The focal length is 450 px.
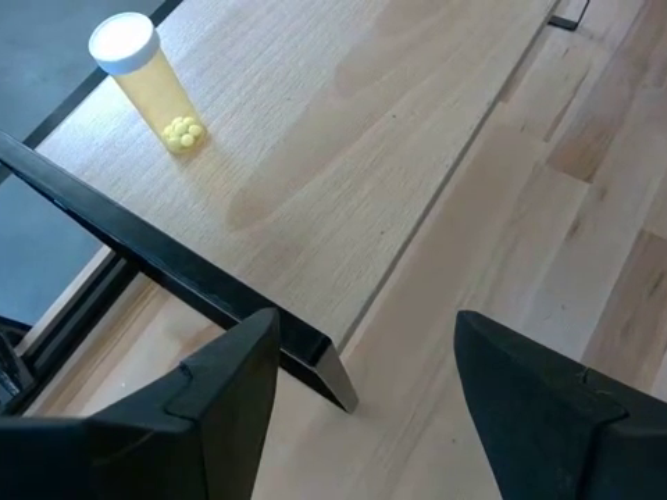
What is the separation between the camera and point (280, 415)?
315 mm

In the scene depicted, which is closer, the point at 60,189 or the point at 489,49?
the point at 60,189

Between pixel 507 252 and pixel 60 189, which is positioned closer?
pixel 60 189

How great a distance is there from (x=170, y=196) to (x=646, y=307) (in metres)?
0.321

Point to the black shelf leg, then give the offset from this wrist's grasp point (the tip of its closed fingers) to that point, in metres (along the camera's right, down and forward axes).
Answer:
(152, 257), offset (-0.077, -0.017, 0.056)

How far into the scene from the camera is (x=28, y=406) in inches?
13.11

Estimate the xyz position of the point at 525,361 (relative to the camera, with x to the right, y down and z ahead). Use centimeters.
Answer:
(3.3, 1.9, 7.6)

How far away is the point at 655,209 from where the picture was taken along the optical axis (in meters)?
0.342

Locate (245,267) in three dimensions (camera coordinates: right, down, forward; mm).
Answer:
(-38, 8, 197)

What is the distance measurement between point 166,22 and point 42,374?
264 millimetres

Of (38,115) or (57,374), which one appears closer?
(57,374)

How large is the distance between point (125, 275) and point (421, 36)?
0.279m

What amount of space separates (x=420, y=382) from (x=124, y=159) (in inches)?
9.17

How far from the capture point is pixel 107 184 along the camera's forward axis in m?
0.223

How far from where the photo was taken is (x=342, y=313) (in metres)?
0.183

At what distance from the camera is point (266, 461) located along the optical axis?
304 mm

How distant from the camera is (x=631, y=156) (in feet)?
1.189

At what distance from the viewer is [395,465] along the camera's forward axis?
294 mm
